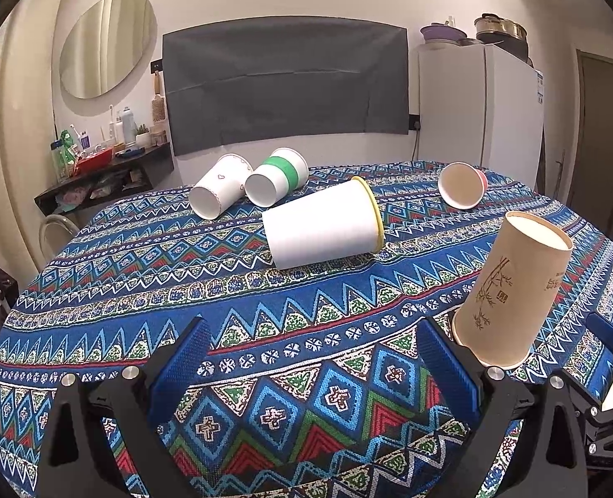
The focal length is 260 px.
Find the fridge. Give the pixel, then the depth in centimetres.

483,109, 71.7 centimeters

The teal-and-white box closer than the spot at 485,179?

I'd need a view that shows the teal-and-white box, and this one doesn't.

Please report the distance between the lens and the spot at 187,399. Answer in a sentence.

It's about 12.1 centimeters away.

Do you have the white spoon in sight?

no

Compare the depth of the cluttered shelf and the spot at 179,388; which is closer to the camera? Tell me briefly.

The spot at 179,388, it seems.

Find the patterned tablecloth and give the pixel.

271,308

